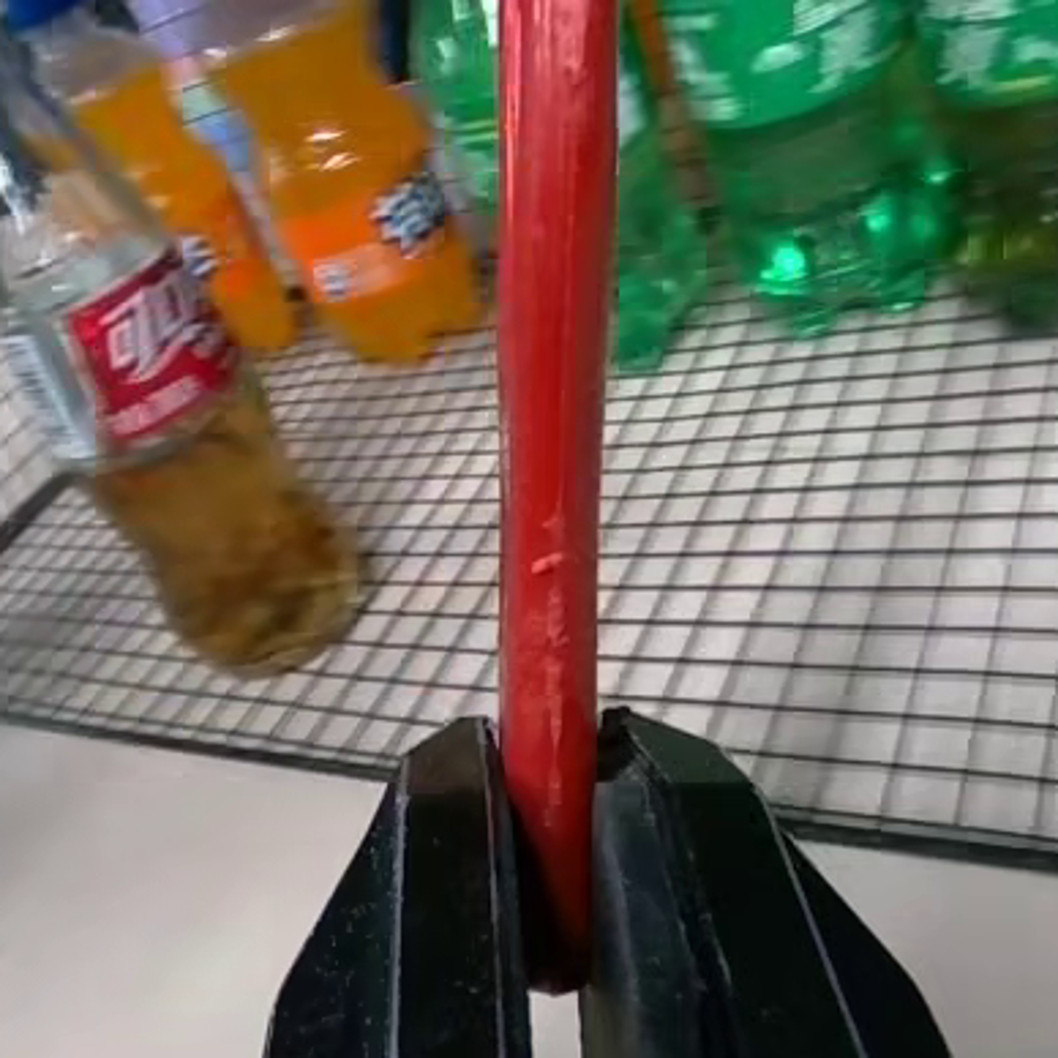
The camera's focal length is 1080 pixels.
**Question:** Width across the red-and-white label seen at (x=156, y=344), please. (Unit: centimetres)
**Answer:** approximately 3.4 cm

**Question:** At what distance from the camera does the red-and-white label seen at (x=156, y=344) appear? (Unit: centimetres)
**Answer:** approximately 24.8 cm

